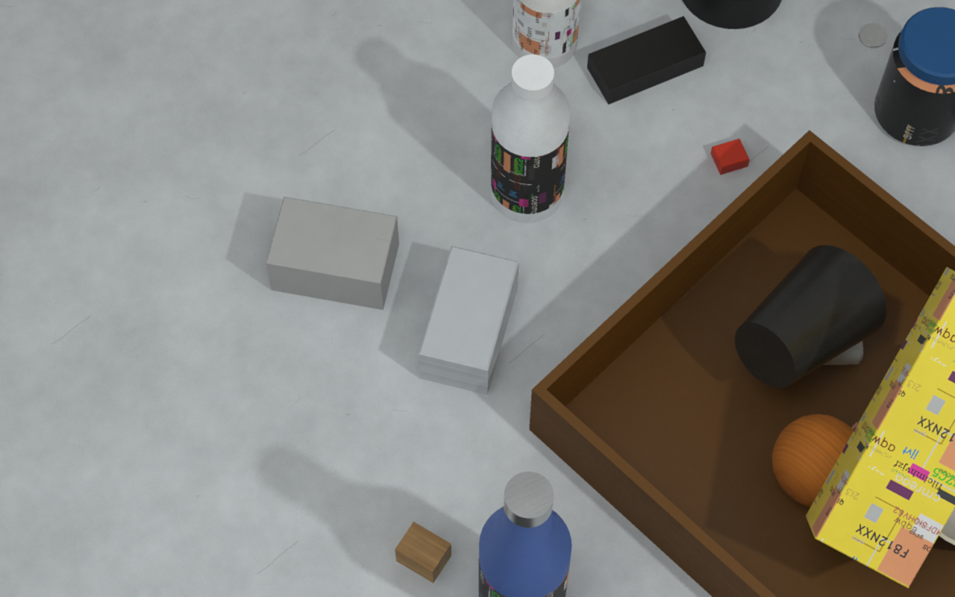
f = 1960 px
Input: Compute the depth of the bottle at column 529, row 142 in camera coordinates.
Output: approximately 1.42 m
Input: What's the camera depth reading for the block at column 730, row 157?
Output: approximately 1.54 m
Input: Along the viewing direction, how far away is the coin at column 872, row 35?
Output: approximately 1.60 m
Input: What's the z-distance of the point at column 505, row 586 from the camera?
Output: approximately 1.26 m
